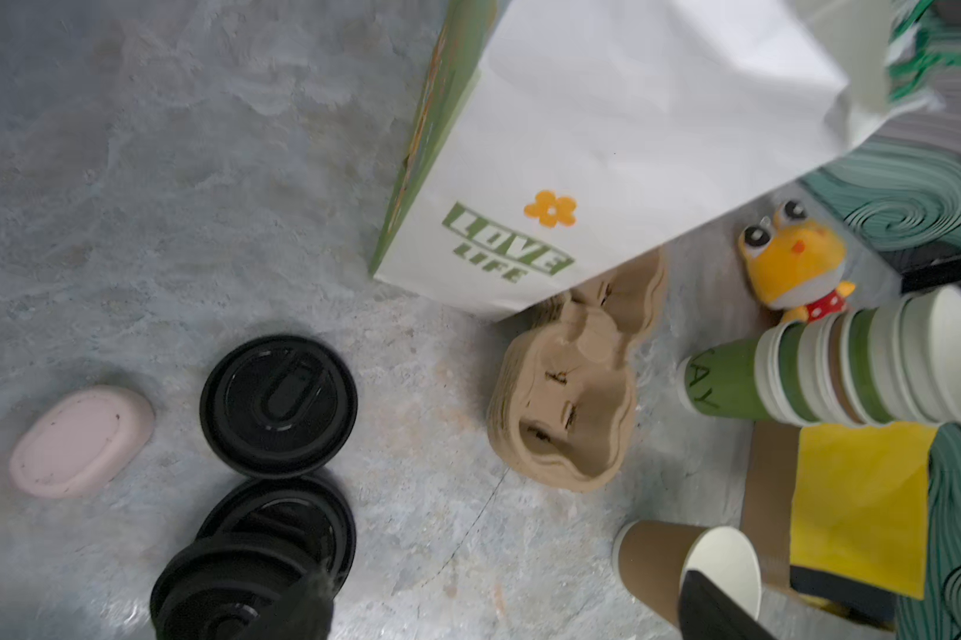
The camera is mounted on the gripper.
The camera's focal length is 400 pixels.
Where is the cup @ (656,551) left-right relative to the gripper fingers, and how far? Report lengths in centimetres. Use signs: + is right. 12.5
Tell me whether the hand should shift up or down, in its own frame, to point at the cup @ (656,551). down
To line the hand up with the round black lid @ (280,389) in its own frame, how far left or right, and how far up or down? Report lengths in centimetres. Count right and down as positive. -13.6, 3.6
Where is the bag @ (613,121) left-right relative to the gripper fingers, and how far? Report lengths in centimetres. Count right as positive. 3.9
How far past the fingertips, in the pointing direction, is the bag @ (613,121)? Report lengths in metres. 0.092
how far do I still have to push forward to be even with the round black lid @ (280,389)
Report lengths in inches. 6.0
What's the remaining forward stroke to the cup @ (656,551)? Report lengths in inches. 6.2
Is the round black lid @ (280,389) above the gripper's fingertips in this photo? yes
